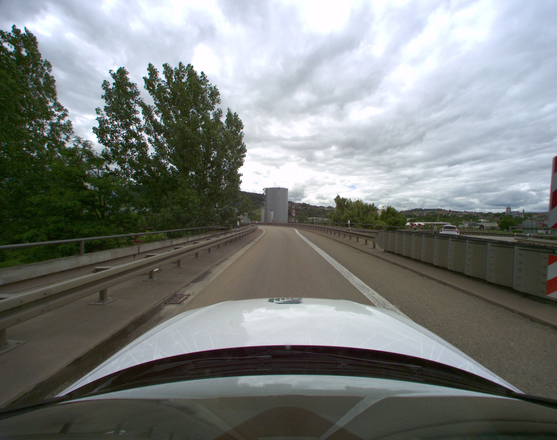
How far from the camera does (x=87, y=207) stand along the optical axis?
11302mm

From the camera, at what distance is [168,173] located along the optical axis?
1118 cm

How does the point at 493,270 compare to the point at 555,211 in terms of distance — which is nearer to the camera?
the point at 555,211

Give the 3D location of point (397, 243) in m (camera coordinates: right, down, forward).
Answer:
(4.32, 0.91, 7.80)

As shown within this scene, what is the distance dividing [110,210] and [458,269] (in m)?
16.1

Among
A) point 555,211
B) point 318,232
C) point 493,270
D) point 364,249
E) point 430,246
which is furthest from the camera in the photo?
point 318,232

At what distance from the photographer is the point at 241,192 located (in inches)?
546

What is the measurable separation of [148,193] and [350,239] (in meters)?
14.1

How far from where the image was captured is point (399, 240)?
7.75m

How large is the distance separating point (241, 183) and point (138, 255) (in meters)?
10.1

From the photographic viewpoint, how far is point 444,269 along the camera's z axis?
5769 millimetres

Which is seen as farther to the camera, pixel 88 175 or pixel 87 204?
pixel 87 204

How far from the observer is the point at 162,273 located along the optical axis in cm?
552

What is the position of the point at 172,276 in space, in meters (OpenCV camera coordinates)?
(-2.81, 1.46, 5.33)

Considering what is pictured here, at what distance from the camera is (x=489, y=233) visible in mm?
47388

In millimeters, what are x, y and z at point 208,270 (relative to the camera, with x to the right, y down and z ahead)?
(-2215, 1544, 6281)

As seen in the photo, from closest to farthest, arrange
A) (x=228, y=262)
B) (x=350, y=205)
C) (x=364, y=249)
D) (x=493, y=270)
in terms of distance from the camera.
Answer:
(x=493, y=270), (x=228, y=262), (x=364, y=249), (x=350, y=205)

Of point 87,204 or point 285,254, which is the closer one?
point 285,254

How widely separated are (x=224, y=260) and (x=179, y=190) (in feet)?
16.8

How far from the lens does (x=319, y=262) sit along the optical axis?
7.24m

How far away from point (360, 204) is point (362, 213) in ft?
4.57

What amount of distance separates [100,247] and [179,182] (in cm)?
642

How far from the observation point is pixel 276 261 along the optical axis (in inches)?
298
